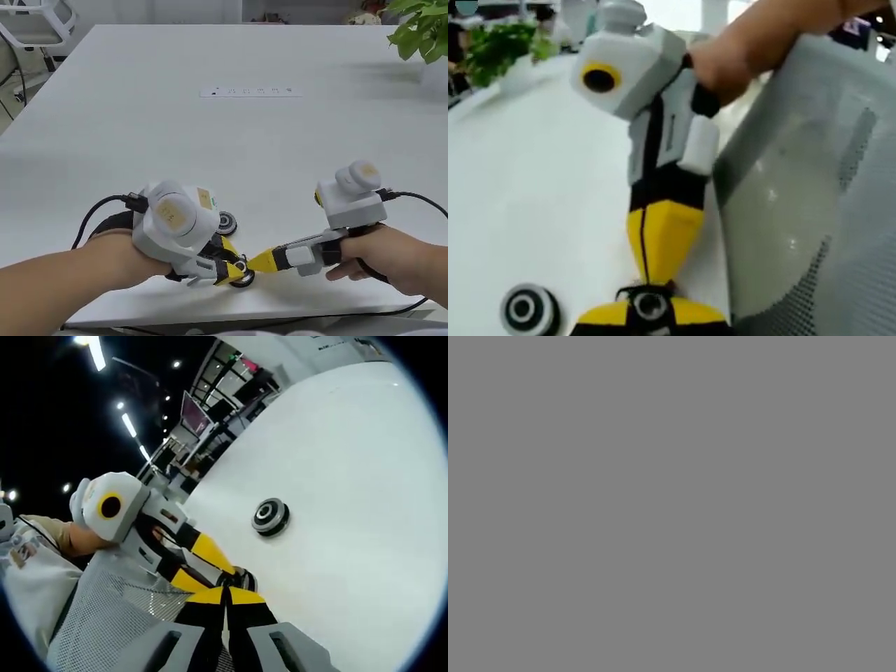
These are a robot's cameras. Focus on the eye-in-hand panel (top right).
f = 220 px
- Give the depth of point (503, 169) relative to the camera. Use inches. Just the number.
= 9.5
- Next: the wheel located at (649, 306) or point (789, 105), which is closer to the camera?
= wheel located at (649, 306)
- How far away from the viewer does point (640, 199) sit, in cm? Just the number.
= 14.1
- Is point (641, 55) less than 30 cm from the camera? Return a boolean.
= True
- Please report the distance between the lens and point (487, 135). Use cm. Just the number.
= 34.3
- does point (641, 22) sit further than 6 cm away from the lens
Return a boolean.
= True
